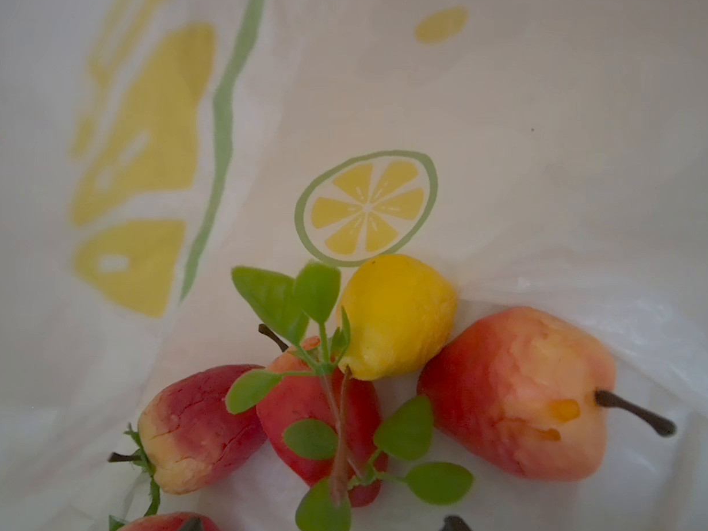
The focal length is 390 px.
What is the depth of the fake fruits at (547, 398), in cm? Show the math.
Real span ≈ 5.7 cm
Edge pixels: (480, 457), (606, 348)
Span in the image = sqrt((606 - 480)^2 + (457 - 348)^2) = 167 px
Depth = focal length * real span / span in the image = 390 * 5.7 / 167 = 13.3 cm
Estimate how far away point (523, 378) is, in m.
0.131
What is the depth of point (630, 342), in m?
0.159
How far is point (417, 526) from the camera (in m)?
0.161
